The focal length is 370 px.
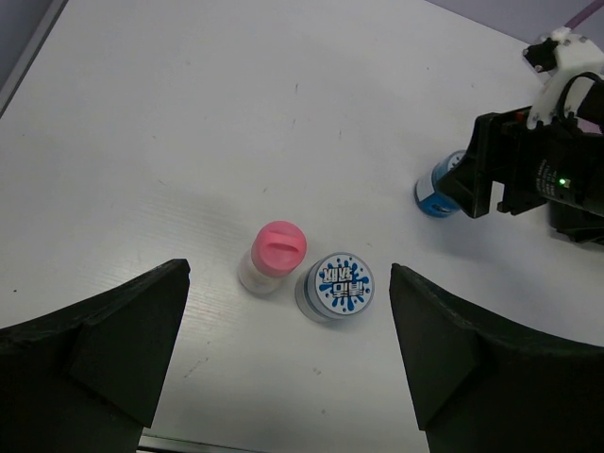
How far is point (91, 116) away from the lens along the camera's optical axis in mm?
411

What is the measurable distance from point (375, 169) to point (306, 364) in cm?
26.0

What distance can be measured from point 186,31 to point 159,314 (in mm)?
469

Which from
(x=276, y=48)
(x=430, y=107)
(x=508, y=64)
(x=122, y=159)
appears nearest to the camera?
(x=122, y=159)

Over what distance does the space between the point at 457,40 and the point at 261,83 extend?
0.361 meters

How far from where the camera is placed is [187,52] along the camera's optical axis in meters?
0.469

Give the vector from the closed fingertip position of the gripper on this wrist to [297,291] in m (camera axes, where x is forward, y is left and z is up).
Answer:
(0.247, -0.002, -0.049)

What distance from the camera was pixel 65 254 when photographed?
362 millimetres

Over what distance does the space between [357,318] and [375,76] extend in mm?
347

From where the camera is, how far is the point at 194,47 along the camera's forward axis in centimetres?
47.4

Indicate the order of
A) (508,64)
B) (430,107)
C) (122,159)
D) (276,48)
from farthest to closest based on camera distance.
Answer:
(508,64) > (430,107) > (276,48) > (122,159)

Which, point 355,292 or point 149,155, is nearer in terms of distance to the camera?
point 355,292

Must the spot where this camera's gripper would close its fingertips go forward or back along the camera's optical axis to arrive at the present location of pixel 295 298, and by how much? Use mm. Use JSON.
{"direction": "forward", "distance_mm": 257}

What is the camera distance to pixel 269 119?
1.542ft

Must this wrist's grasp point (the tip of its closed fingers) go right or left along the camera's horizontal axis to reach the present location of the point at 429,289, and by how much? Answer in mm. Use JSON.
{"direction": "right", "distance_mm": 44}

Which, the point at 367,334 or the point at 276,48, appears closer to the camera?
the point at 367,334

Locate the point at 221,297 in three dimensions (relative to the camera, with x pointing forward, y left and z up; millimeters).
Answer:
(389, 85, -71)

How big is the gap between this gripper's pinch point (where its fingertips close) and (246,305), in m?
0.257

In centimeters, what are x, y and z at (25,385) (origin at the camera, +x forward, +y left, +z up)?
(6.3, 4.8, -2.7)

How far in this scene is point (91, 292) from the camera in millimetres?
358

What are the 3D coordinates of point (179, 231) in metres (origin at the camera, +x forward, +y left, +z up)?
(0.398, 0.131, -0.002)

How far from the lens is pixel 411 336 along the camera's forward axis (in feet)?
0.383

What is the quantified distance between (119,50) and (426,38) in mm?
457

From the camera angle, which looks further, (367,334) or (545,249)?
(545,249)

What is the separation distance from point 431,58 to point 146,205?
483 mm

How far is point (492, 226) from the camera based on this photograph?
511mm

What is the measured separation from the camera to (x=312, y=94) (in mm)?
499
